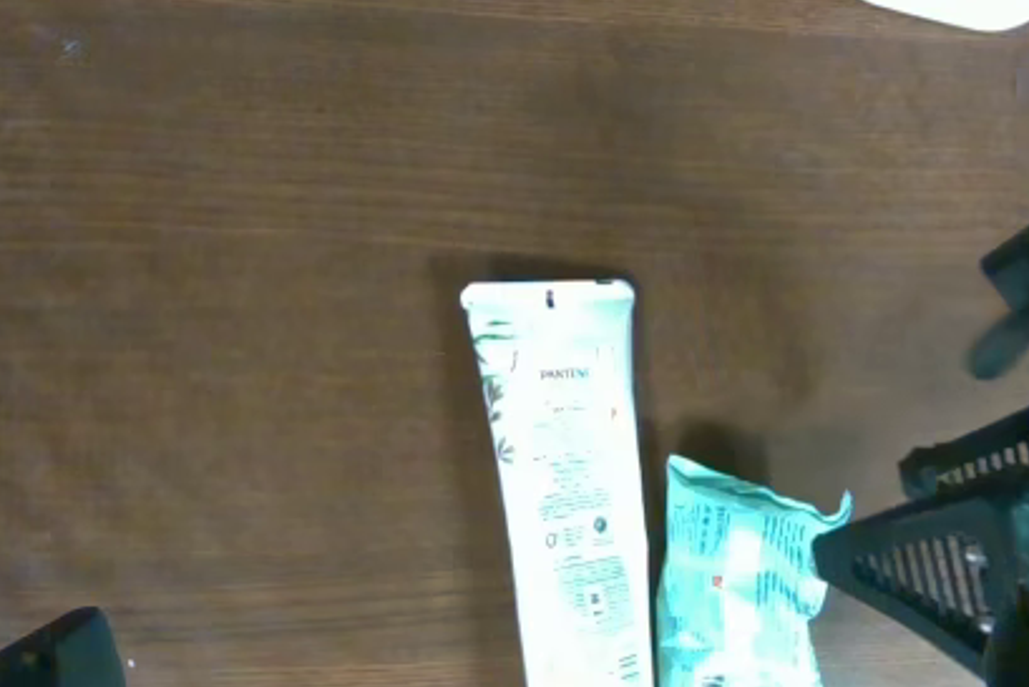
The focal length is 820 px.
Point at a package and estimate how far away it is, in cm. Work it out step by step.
Pixel: (743, 587)
Opposite edges: (657, 604), (818, 611)
Size in the image = √((818 - 657)² + (611 - 604)²) = 161 px
True size ≈ 6.5 cm
Depth = focal length · true size / size in the image = 820 · 6.5 / 161 = 33.1 cm
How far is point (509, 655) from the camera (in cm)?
35.4
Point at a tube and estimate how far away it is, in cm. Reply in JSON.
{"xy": [552, 325], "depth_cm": 34.0}
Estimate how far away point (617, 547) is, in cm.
33.6
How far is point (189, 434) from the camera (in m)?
0.339
